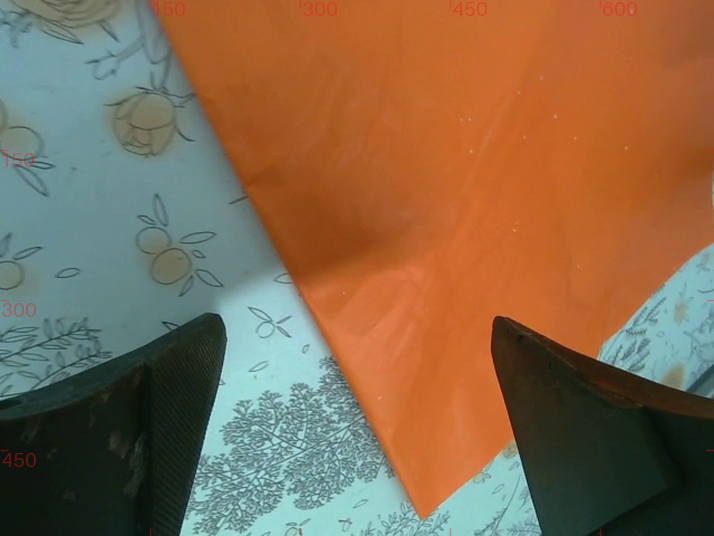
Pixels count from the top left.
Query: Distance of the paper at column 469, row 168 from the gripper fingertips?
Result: 88 millimeters.
